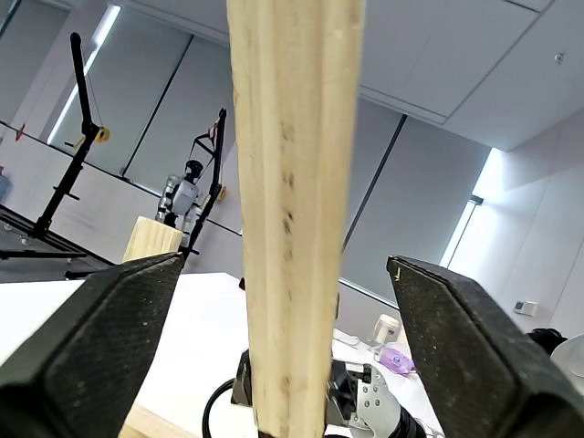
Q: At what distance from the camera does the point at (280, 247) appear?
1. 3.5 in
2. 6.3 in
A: 1
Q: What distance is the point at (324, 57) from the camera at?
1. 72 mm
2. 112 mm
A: 1
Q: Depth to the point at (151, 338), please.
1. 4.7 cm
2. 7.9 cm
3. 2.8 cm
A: 2
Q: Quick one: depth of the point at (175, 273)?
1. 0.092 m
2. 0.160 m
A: 1
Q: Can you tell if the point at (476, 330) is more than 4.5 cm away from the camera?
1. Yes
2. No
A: 1
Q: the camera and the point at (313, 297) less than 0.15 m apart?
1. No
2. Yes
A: 2
